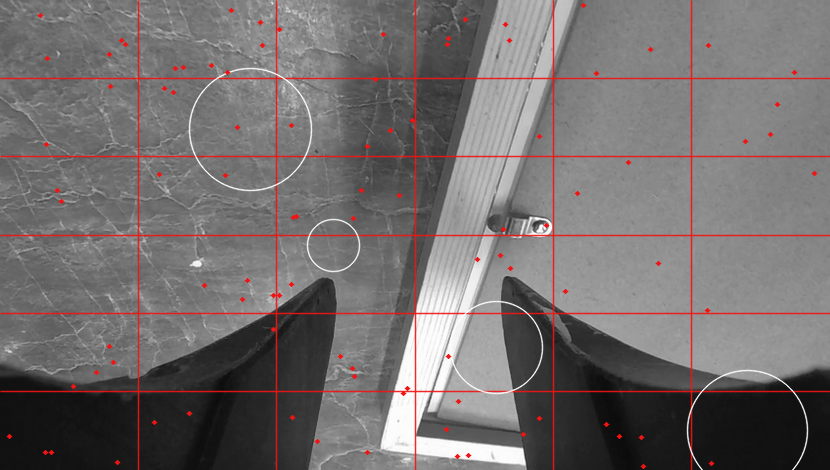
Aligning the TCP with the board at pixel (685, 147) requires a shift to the right.
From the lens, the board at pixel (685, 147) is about 140 millimeters away.
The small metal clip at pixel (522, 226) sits 44 millimeters from the gripper's fingertips.
